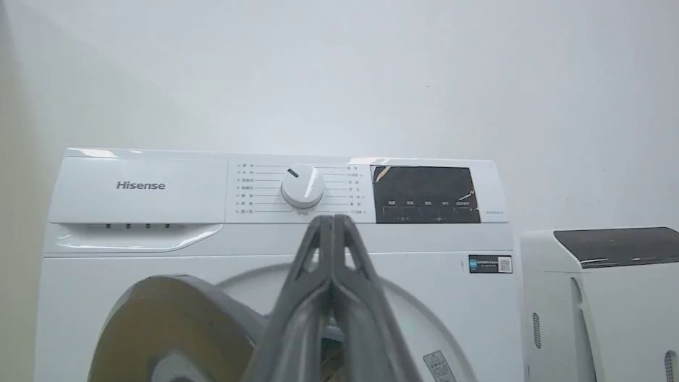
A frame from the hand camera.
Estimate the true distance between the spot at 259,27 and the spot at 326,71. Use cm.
Around 22.9 cm
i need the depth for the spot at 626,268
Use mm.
Around 696 mm
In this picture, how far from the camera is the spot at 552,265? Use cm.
Around 76.3 cm
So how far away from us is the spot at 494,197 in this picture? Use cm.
Around 52.0 cm
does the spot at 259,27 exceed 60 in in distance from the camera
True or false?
False
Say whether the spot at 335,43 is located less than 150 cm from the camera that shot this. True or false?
True
